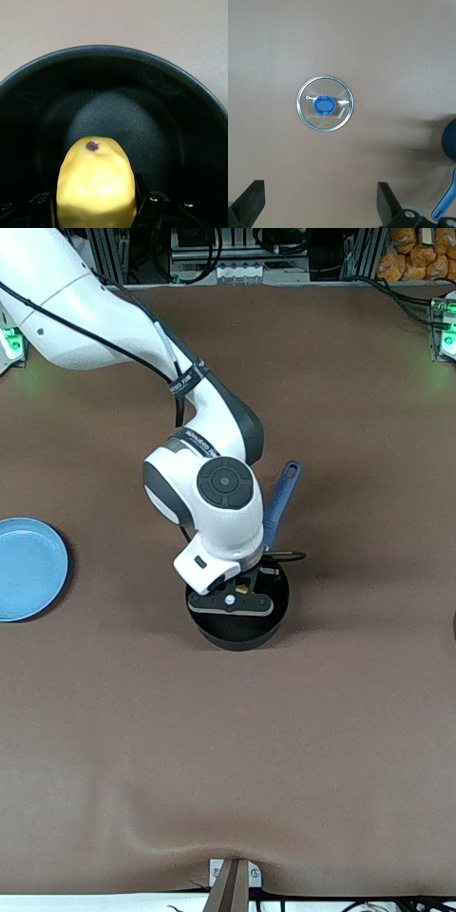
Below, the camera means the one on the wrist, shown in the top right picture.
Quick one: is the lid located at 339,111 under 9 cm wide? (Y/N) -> N.
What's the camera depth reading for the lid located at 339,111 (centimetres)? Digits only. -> 59.8
